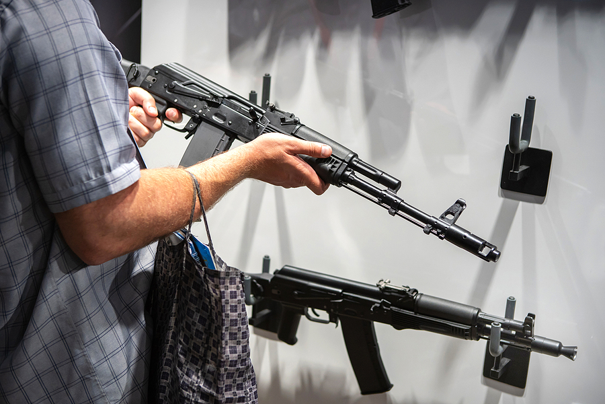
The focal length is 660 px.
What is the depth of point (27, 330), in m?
0.671
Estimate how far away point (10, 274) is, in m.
0.656
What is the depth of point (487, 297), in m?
1.157
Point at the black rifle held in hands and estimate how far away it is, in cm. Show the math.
Location: (257, 120)
Endpoints: (122, 66), (499, 252)
Span in the image = sqrt((499 - 122)^2 + (252 - 66)^2) = 420 px
Real span ≈ 68.9 cm
Distance = focal length * real span / span in the image = 660 * 68.9 / 420 = 108.3 cm
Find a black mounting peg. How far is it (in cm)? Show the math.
Location: (524, 160)
Endpoints: (526, 99), (526, 200)
Span in the image = 200 - 99 = 101 px
Real span ≈ 16.5 cm
Distance = focal length * real span / span in the image = 660 * 16.5 / 101 = 107.8 cm
